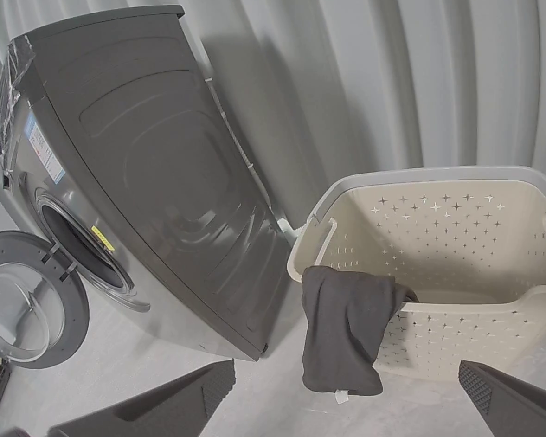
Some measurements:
Report the depth value at the spot at pixel (421, 132). Use meters.
=> 0.615
Tell me the distance from the viewpoint to the spot at pixel (296, 364). Use meters.
=> 0.550
Relative to the spot at pixel (381, 408), how far back does the spot at pixel (288, 182) sit? Use meters.
=> 0.492
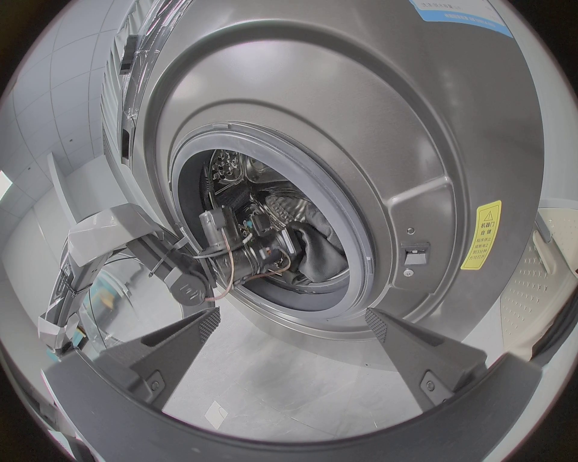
Report the depth value at the garment @ (318, 247). Use meters.
=> 0.274
Tell me the distance from the viewpoint to the spot at pixel (234, 123). Use meters.
=> 0.100
Relative to the spot at pixel (421, 302), how far back does the spot at pixel (218, 231) sit? Use meters.
=> 0.099
